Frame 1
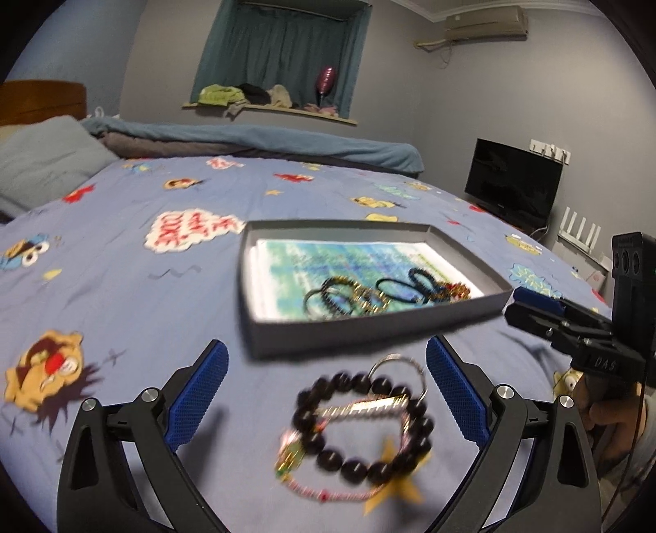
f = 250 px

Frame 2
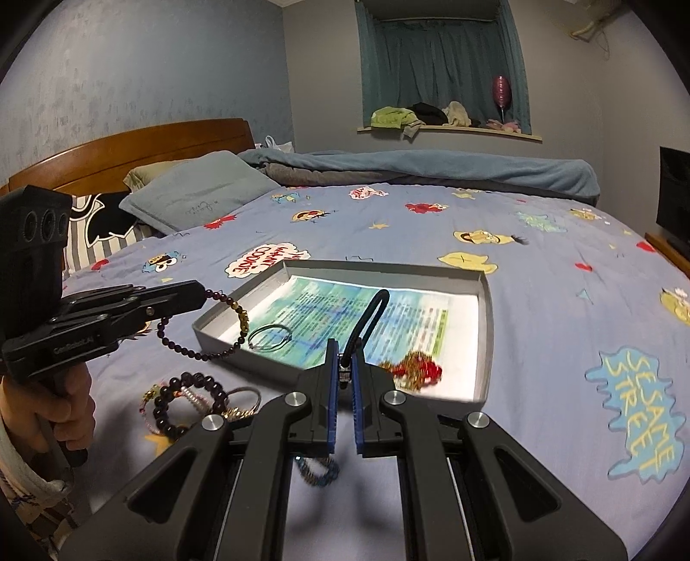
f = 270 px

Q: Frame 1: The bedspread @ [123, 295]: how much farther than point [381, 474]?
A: 84 mm.
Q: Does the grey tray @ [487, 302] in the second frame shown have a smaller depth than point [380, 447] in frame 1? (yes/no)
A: No.
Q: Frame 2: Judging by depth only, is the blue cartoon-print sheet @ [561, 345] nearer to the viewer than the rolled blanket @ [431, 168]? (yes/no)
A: Yes.
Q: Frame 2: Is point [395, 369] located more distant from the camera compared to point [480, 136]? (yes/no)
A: No.
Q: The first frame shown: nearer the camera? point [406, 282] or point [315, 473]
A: Point [315, 473].
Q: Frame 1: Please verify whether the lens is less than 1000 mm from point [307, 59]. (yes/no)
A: No.
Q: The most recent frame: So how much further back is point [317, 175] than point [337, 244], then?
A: 670 mm.
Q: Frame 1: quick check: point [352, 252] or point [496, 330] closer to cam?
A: Point [496, 330].
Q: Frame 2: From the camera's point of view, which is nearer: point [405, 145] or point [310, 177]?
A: Point [310, 177].
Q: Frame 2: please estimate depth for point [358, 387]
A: 86 mm.
